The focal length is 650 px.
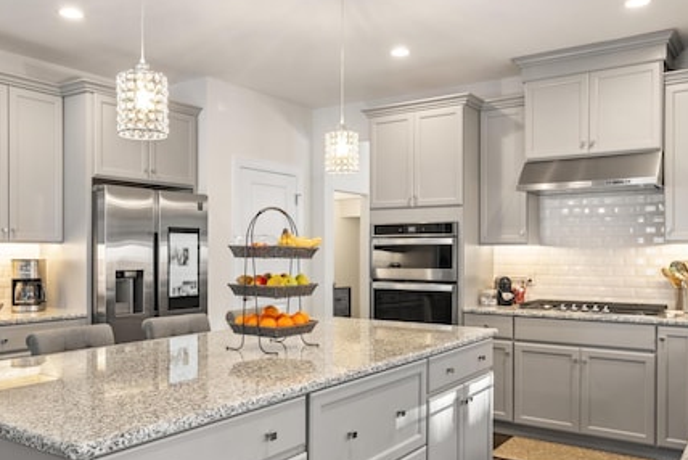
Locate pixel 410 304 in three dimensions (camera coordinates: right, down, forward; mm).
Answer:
(514, 579, 4994)

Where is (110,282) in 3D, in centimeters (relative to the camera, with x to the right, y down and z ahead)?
(-158, 36, 439)

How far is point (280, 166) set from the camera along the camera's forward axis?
5942 mm

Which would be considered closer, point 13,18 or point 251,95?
point 13,18

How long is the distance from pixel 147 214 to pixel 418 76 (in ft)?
7.69

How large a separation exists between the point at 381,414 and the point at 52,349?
1.38 metres

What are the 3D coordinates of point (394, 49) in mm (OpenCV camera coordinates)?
(346, -1227, 4531)

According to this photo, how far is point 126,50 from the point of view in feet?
15.0

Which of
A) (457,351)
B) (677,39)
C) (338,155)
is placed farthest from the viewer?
(677,39)

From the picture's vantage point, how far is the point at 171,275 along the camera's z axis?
187 inches

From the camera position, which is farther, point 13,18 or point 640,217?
point 640,217

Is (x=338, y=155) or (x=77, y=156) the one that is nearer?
(x=338, y=155)

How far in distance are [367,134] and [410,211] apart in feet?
4.33

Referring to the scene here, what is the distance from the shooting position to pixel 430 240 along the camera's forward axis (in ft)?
16.1

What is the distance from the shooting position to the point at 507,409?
4.52m

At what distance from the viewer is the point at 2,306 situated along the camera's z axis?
14.1ft

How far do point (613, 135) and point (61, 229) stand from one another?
3.80 meters

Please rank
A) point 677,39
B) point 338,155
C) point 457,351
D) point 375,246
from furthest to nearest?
1. point 375,246
2. point 677,39
3. point 338,155
4. point 457,351

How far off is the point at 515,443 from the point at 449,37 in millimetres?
2731

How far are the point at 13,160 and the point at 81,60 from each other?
0.94 meters

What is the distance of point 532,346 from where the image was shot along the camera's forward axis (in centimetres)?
443

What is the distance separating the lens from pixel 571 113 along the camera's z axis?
451 cm

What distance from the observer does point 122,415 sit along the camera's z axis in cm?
159
